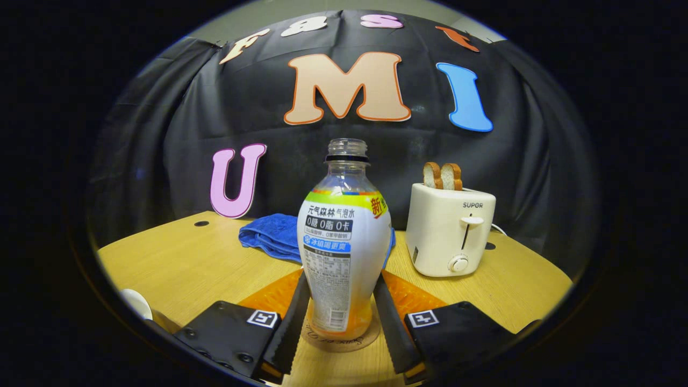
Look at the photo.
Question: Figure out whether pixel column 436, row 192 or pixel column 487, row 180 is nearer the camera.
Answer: Pixel column 436, row 192

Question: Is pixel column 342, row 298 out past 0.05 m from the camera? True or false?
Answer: True

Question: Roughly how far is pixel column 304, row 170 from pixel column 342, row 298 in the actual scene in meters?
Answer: Approximately 0.465 m

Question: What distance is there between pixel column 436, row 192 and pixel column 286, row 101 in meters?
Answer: Approximately 0.534 m

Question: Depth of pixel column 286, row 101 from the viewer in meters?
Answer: Approximately 0.459 m

